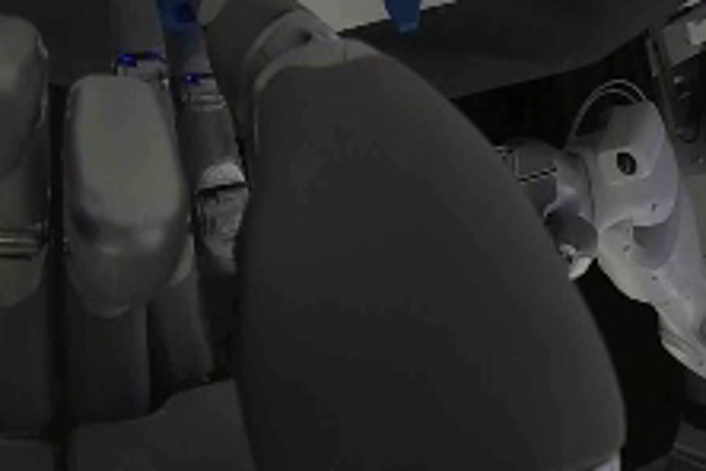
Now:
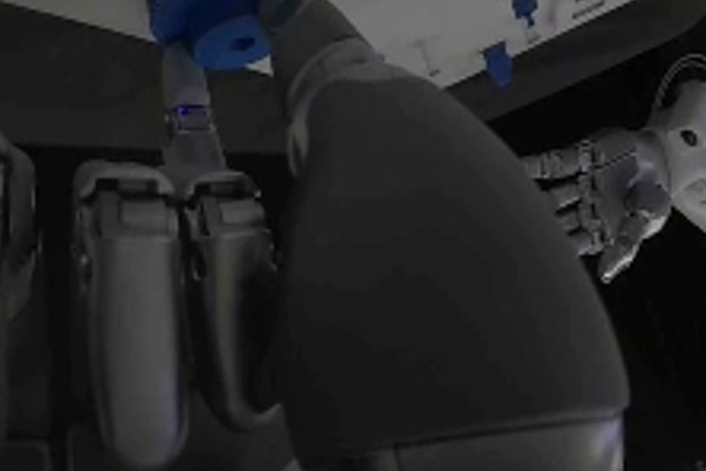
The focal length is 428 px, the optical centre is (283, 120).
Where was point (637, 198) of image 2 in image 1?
[561, 230]
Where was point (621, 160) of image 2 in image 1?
[540, 179]
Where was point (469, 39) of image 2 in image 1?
out of view
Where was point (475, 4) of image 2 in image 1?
out of view
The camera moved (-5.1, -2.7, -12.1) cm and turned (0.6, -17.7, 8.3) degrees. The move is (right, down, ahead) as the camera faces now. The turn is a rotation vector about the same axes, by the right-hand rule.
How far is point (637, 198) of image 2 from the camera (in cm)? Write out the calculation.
In image 1: (561, 230)
Lens distortion: too large to triangulate
Depth by eye ≈ 31.0 cm
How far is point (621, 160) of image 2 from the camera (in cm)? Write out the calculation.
In image 1: (540, 179)
Lens distortion: too large to triangulate
Depth by eye ≈ 33.4 cm
